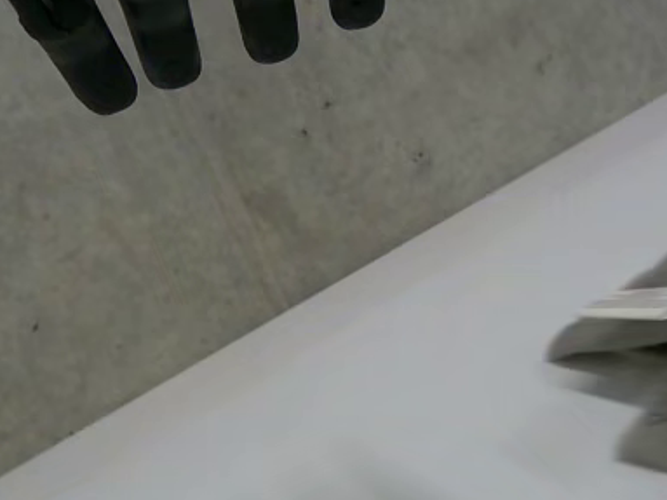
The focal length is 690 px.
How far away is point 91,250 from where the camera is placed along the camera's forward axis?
62.9cm

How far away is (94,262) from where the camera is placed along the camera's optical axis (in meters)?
0.63

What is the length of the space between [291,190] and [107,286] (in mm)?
200

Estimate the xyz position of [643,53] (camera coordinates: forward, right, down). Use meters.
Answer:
(0.879, 0.406, -0.258)

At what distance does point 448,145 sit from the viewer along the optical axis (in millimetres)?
768

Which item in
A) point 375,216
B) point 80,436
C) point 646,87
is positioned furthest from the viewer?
point 646,87

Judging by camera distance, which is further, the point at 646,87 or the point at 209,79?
the point at 646,87

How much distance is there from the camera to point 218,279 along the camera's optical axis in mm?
671

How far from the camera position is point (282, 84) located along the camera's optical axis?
697mm

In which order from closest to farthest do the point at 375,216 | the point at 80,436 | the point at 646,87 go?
the point at 80,436 < the point at 375,216 < the point at 646,87

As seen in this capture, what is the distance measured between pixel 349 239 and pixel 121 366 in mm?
258

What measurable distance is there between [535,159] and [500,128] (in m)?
0.06

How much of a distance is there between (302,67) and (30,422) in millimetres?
422

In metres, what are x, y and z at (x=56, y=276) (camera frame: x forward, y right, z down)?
(0.617, -0.244, 0.024)

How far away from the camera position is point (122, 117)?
2.096ft

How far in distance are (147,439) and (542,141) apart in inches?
22.27

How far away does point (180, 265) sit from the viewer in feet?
2.16

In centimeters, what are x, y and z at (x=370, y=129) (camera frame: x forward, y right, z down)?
(73.3, 4.0, -12.7)

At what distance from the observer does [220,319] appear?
0.67 meters

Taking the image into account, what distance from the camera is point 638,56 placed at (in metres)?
0.88

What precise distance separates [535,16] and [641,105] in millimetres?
194

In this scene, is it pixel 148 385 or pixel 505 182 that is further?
pixel 505 182

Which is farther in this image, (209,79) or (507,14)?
(507,14)
